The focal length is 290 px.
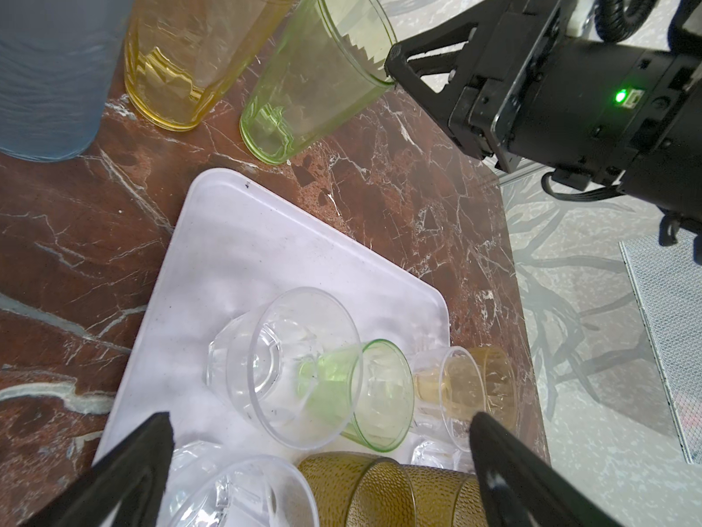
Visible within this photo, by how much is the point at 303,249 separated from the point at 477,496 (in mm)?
246

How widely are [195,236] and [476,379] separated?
29.9 centimetres

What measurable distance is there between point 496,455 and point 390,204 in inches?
14.86

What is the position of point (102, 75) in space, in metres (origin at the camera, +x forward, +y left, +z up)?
(0.137, 0.126, 0.089)

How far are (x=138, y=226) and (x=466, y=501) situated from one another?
1.022 feet

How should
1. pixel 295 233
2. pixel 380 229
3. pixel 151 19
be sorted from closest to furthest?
pixel 151 19 → pixel 295 233 → pixel 380 229

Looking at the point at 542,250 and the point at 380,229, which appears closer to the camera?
the point at 380,229

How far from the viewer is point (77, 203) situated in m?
0.17

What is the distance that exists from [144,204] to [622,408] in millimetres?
877

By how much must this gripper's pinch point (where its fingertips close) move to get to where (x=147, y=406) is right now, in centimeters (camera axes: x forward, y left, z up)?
(8.3, 12.2, -3.6)

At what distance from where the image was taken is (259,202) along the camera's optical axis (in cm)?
27.1

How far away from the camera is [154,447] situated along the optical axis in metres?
0.08

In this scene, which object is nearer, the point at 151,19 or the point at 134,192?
the point at 151,19

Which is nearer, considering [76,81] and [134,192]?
[76,81]

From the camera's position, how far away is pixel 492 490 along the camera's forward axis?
88mm

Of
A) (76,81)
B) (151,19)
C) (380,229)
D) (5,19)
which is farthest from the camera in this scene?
(380,229)

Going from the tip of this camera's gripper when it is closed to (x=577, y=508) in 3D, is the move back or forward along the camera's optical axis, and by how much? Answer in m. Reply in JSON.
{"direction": "back", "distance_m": 0.031}

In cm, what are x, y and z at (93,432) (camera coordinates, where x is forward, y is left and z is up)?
(15.9, 15.1, -9.3)

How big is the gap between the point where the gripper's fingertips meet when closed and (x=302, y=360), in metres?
0.17

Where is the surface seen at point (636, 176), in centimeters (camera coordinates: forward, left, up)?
(15.1, -13.2, 3.8)

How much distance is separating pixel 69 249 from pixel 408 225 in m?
0.40

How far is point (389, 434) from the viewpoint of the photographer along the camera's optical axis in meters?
0.23

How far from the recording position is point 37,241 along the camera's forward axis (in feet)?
0.52

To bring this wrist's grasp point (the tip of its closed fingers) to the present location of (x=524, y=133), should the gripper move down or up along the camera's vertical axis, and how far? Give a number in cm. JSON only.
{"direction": "up", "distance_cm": 11.7}

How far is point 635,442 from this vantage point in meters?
0.62

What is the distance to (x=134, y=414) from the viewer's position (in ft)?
0.57

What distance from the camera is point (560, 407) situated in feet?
2.33
